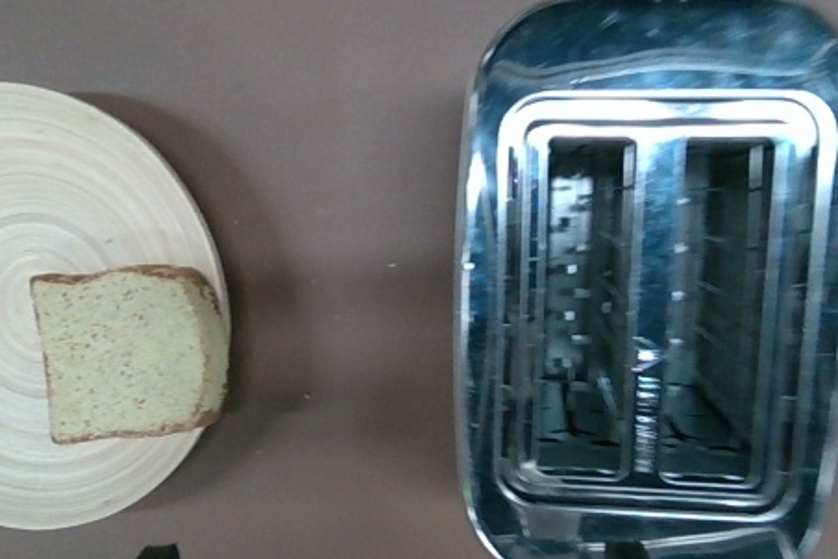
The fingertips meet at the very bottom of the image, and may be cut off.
Measured at the fingertips, my distance to the toast at (132, 350) is 0.36 m.
